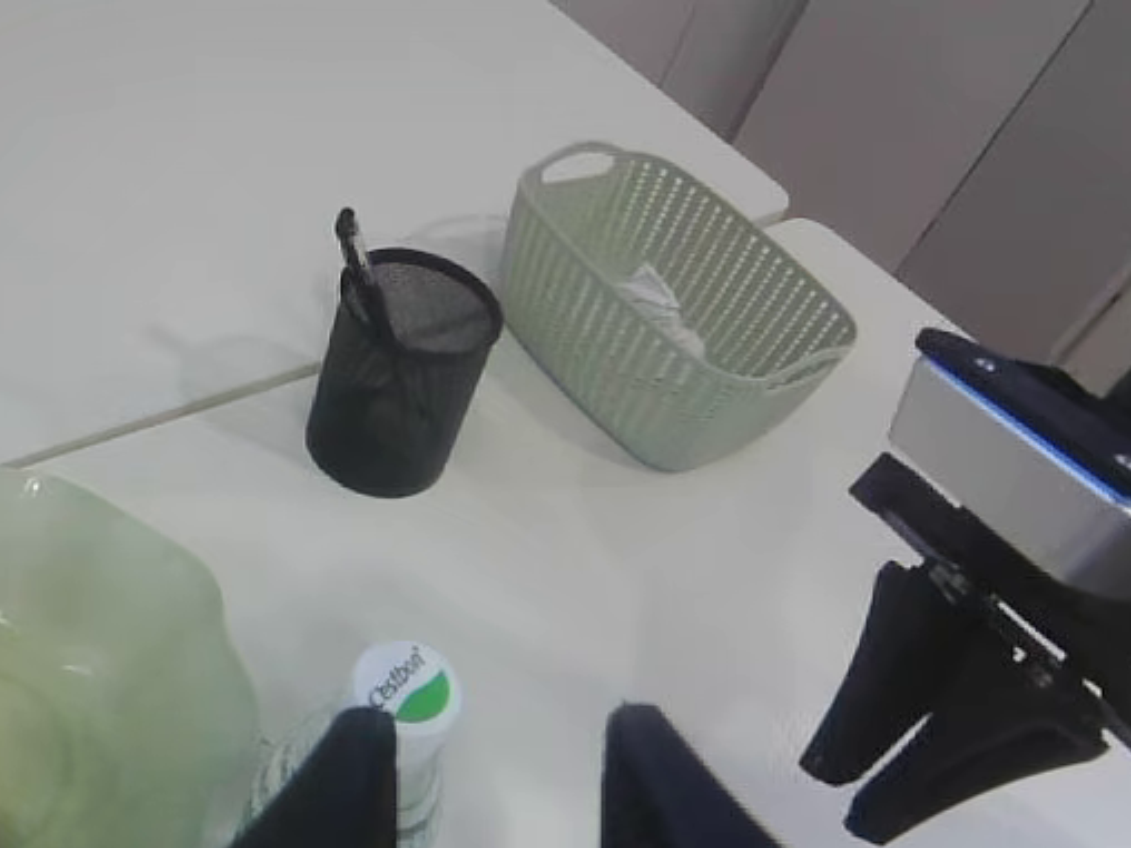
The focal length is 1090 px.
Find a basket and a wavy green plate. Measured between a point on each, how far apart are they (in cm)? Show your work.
Basket: pixel (775, 332), depth ≈ 72.1 cm
Wavy green plate: pixel (112, 717), depth ≈ 44.8 cm
Offset across the image ≈ 39.7 cm
Depth offset = 72.1 − 44.8 = 27.3 cm
Distance = √(offset across the image² + depth offset²) = √(39.7² + 27.3²) = 48.2 cm
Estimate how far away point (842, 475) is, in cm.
73.1
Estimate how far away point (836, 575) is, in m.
0.659
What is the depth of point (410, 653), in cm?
30.1
